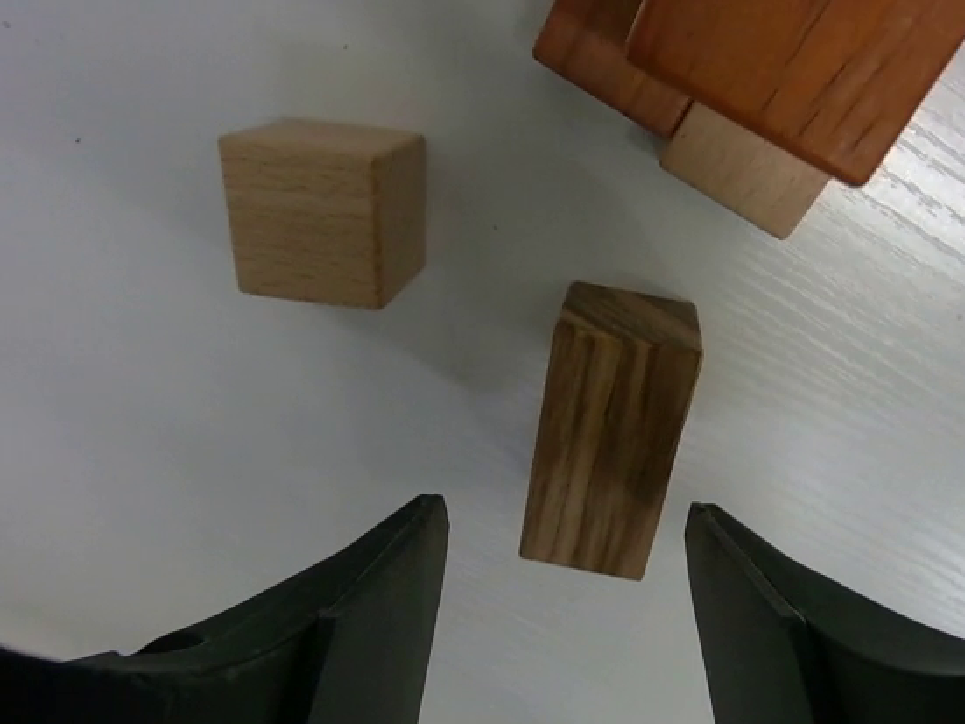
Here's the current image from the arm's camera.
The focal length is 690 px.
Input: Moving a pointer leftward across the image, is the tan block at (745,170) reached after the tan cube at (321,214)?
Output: no
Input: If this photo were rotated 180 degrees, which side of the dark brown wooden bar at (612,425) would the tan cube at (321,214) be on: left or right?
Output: right
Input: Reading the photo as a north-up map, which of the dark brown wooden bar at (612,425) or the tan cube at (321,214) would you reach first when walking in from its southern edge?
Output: the dark brown wooden bar
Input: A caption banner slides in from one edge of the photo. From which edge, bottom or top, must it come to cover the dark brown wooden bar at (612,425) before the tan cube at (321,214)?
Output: bottom
